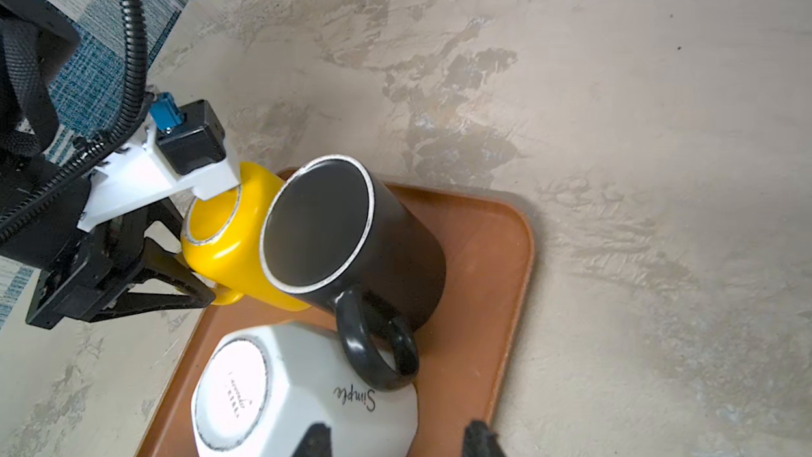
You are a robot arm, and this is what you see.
Would the centre of the photo get closer to the yellow mug located at (224, 221) if the yellow mug located at (224, 221) were nudged slightly rightward?
[a] no
[b] yes
Answer: [b] yes
From the camera's perspective, is 'to the left of the black mug located at (349, 251)' a wrong description of where the yellow mug located at (224, 221) is?
[a] yes
[b] no
Answer: [b] no
